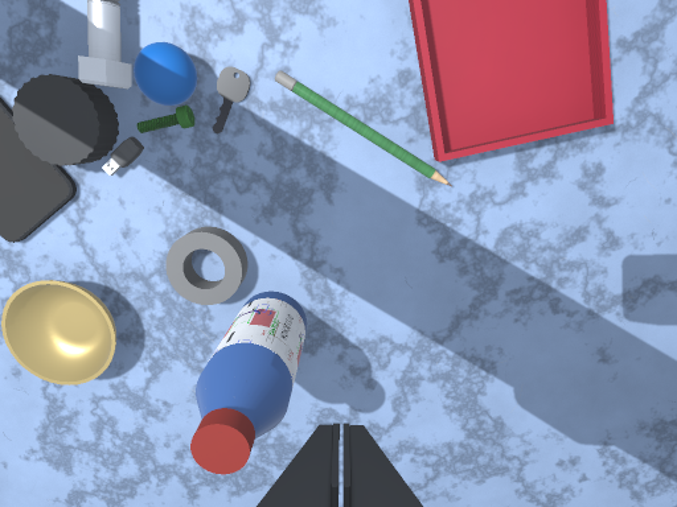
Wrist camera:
how far behind the bottle at [247, 380], depth-wise, is the bolt at [169, 120]? Answer in centimeters.
6.8 centimetres

Camera-to-cap at [65, 120] range? Answer in centimeters.
30.6 centimetres

how far away is the ball at [165, 73] from the bolt at [169, 120]
Answer in centimeters.
4.1 centimetres

does the pen at [358, 127] sit further than 70 centimetres away from the lens
no

